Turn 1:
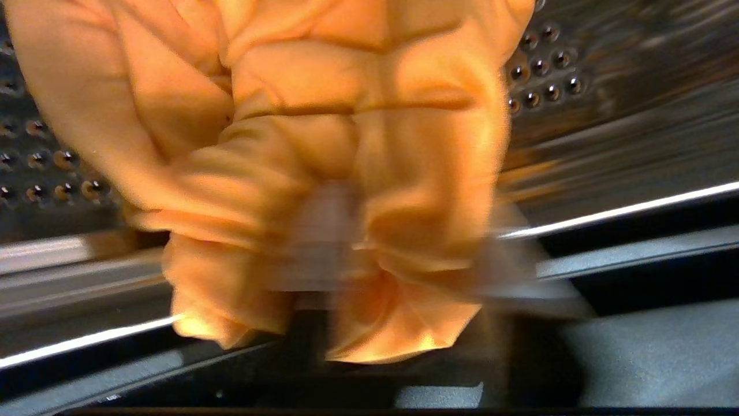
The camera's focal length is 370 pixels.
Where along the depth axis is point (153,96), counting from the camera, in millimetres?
115 millimetres
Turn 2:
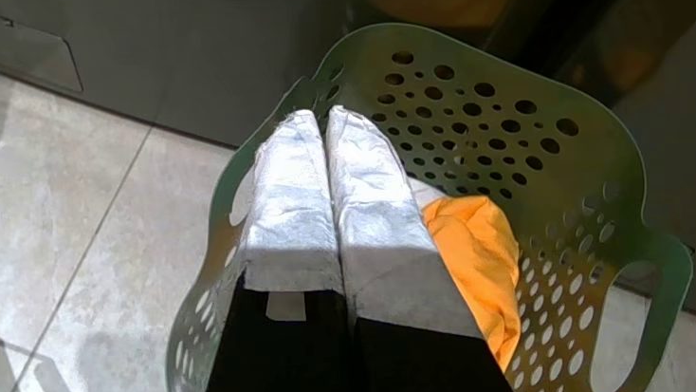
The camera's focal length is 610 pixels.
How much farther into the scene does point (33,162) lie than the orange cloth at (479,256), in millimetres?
126 millimetres
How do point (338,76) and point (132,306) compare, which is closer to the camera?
point (338,76)
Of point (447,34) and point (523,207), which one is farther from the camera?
point (523,207)
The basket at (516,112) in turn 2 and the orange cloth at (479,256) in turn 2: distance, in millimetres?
139 millimetres
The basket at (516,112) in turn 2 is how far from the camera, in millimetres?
572 millimetres
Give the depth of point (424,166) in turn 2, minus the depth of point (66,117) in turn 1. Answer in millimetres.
567 millimetres
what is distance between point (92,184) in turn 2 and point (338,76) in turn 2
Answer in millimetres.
370 millimetres
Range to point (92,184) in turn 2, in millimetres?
731 millimetres
